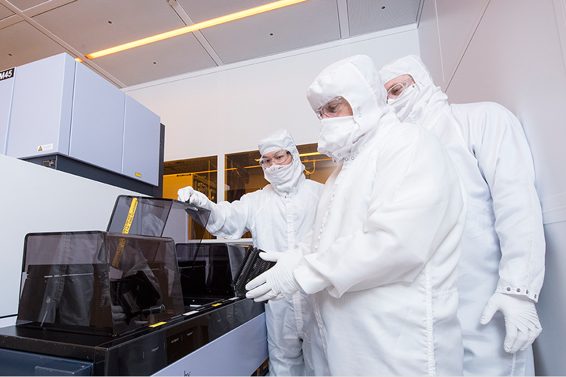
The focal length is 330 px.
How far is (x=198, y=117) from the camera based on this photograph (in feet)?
10.5

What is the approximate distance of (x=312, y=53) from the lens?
2969 millimetres

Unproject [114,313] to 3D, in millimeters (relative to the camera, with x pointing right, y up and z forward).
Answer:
(-410, -304, 793)

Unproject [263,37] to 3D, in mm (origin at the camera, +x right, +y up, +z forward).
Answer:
(-172, 1315, 2828)

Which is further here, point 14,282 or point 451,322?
point 14,282

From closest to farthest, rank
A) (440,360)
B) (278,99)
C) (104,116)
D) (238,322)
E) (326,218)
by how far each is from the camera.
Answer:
(440,360) < (326,218) < (238,322) < (104,116) < (278,99)

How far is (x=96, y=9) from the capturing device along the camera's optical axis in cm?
244

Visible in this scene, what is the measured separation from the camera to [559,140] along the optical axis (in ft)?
2.97

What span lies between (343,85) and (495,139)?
0.55 meters

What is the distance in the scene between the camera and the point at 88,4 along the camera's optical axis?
94.0 inches

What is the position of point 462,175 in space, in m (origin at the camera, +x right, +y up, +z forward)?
(0.64, 0.05, 1.15)

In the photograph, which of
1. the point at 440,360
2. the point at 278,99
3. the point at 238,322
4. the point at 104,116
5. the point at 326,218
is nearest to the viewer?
the point at 440,360

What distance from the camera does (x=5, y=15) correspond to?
96.1 inches

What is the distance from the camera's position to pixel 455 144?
46.2 inches

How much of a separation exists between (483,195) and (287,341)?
1.10 metres

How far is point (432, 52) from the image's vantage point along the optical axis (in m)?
2.33

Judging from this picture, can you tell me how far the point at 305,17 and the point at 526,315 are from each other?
249cm

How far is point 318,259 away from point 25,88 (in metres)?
1.54

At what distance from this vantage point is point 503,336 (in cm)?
102

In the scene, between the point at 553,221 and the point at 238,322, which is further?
the point at 238,322

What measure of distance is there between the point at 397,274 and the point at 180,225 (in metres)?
0.84

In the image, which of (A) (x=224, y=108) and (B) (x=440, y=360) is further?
(A) (x=224, y=108)

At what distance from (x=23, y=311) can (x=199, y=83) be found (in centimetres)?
277
